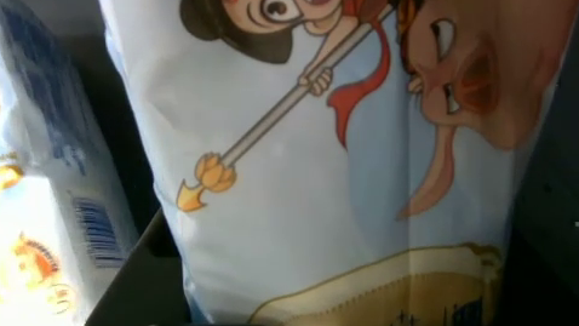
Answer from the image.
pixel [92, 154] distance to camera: 174 mm
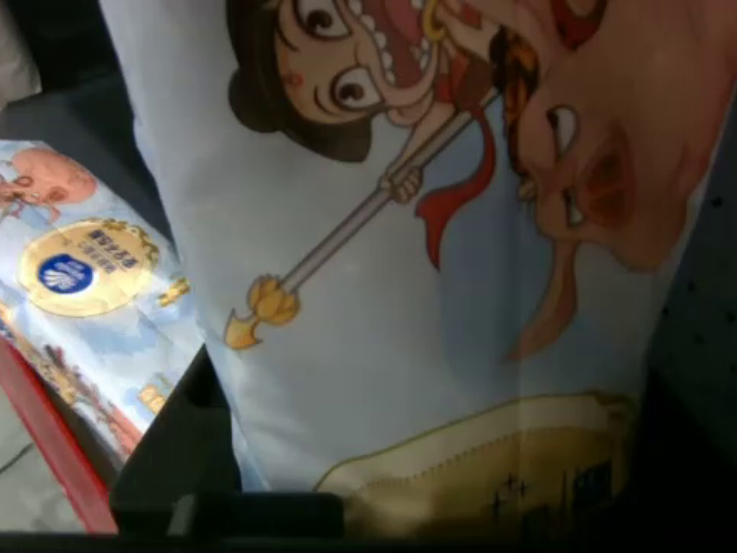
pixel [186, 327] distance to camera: 219 mm
